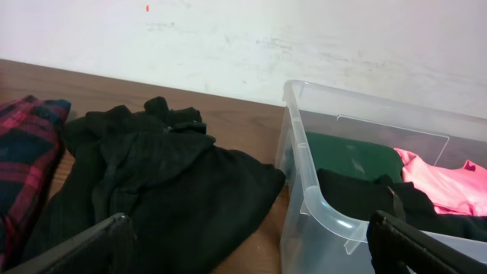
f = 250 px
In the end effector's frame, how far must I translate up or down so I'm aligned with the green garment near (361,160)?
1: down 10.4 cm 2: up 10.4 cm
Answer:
1: down 10.4 cm
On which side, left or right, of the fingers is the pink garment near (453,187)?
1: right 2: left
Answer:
1: right
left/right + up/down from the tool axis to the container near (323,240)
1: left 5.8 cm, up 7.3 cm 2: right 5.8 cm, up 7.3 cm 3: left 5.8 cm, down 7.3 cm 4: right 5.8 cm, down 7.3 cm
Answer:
4: right 5.8 cm, down 7.3 cm
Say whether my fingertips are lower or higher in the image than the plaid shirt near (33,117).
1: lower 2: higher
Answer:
1: lower
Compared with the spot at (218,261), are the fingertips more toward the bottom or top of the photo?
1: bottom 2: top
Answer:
2: top
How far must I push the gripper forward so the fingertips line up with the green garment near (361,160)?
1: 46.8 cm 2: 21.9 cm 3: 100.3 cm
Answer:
2: 21.9 cm
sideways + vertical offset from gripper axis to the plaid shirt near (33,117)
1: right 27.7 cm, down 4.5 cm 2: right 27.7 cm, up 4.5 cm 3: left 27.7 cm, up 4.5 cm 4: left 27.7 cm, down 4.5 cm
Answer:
4: left 27.7 cm, down 4.5 cm
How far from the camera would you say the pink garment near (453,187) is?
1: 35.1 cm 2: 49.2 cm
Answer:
1: 35.1 cm
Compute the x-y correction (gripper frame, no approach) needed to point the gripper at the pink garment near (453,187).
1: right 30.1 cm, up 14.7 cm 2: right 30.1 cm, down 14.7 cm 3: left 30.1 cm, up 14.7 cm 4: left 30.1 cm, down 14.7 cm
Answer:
2: right 30.1 cm, down 14.7 cm
